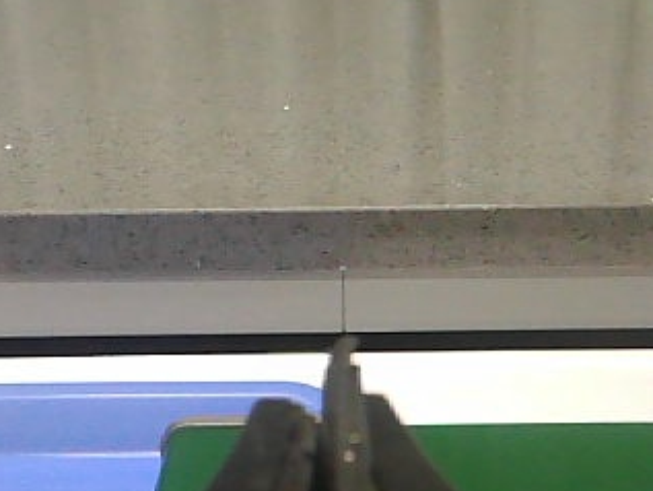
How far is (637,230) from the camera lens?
1.923ft

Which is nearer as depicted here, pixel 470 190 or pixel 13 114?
pixel 470 190

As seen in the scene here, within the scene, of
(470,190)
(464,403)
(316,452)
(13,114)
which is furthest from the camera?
(13,114)

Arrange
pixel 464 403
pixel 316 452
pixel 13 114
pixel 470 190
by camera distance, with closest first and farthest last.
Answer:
pixel 316 452
pixel 464 403
pixel 470 190
pixel 13 114

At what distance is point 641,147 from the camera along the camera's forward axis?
0.665 m

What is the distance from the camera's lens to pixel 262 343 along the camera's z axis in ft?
2.047

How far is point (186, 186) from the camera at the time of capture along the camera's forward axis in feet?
2.020

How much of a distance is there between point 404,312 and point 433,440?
0.195 m

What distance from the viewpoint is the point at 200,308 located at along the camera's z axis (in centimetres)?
61.2

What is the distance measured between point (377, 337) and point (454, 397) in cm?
7.0

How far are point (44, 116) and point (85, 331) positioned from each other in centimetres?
20.6

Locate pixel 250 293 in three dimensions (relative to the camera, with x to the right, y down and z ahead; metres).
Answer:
(-0.046, 0.029, 0.608)

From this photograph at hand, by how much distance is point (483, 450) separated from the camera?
1.368ft

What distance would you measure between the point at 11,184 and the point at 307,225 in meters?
0.189

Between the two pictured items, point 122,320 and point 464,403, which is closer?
point 464,403

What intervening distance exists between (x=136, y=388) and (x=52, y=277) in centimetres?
11.2

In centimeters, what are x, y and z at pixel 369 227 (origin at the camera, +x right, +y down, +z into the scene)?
(2.5, -1.0, 58.7)

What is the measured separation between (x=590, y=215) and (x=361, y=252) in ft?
0.438

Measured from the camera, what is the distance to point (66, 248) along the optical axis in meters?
0.591

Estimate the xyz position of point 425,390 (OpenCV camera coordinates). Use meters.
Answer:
(0.057, 0.083, 0.581)

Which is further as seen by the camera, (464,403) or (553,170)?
(553,170)

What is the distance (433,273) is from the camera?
1.977 ft

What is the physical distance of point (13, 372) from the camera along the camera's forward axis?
601 mm
